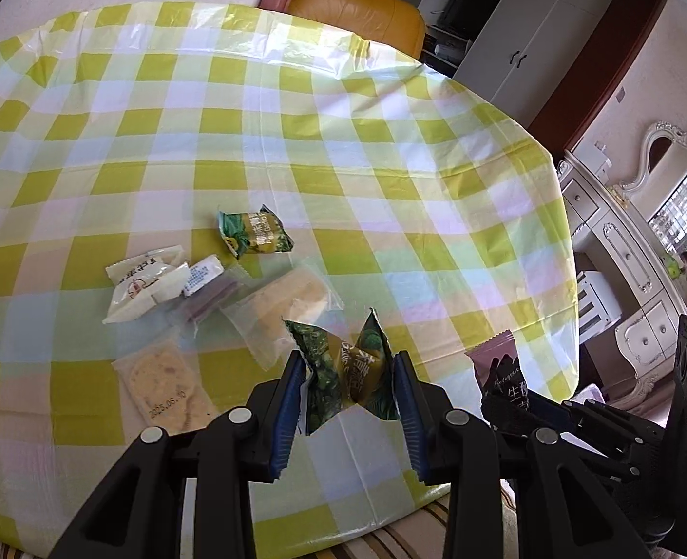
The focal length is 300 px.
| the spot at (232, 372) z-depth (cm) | 17.9 |
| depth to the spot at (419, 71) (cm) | 46.8 |
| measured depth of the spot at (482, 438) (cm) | 6.3 |
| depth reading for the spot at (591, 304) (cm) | 91.9 |
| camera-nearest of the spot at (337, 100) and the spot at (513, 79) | spot at (337, 100) |
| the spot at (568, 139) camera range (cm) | 110.2 |
